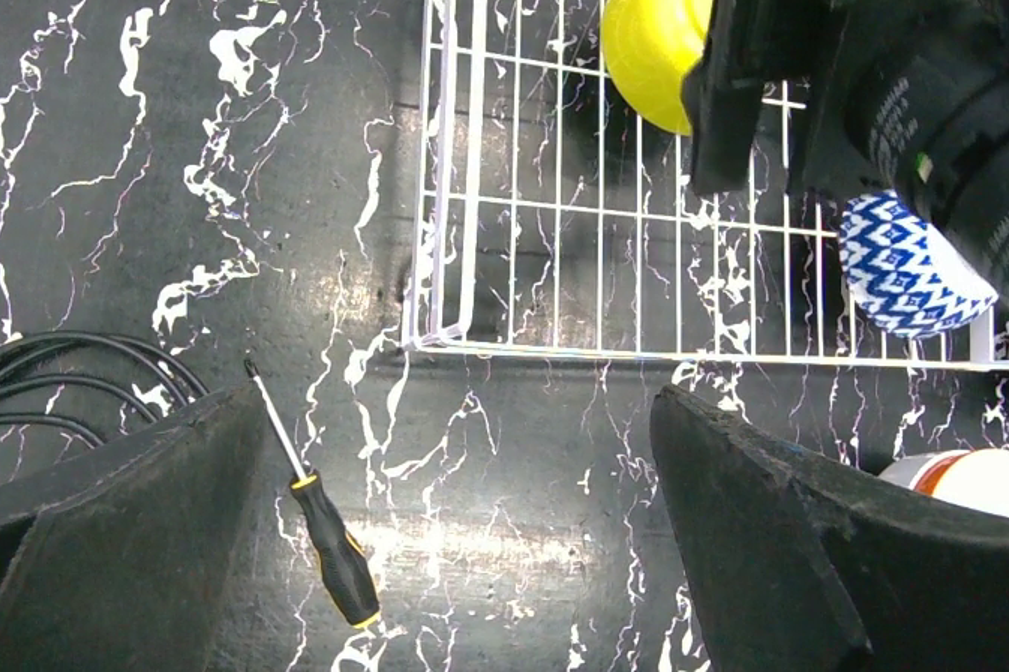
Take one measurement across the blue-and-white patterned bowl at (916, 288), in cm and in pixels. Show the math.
Real size: about 9.7 cm
Edges: (844, 211), (953, 327)
Size in pixels = sqrt((953 - 844)^2 + (327 - 211)^2) = 159 px
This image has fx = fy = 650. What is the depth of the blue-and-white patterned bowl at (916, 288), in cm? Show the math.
Distance from the camera = focal length * real size / size in pixels = 650 * 9.7 / 159 = 39.7 cm
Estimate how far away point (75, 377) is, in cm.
33.4
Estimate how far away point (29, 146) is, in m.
0.34
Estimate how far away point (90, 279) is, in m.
0.34
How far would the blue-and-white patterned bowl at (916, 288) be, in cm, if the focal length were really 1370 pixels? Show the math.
Distance from the camera = focal length * real size / size in pixels = 1370 * 9.7 / 159 = 83.6 cm
